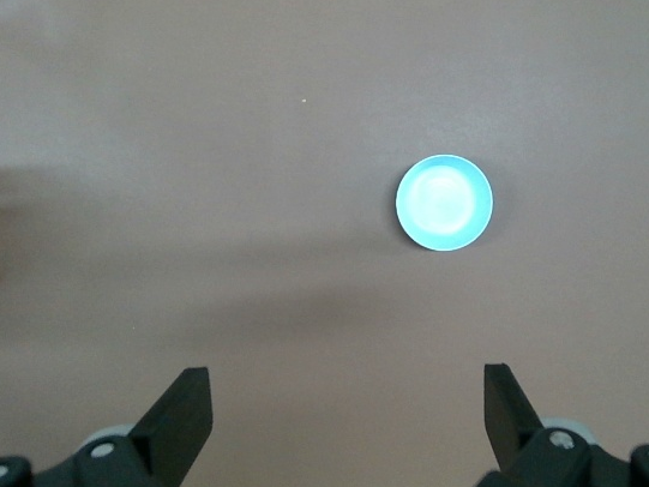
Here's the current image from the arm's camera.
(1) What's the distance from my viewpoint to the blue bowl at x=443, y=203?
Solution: The distance from the camera to the blue bowl at x=443, y=203 is 61.7 centimeters.
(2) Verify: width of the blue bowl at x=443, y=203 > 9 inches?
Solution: No
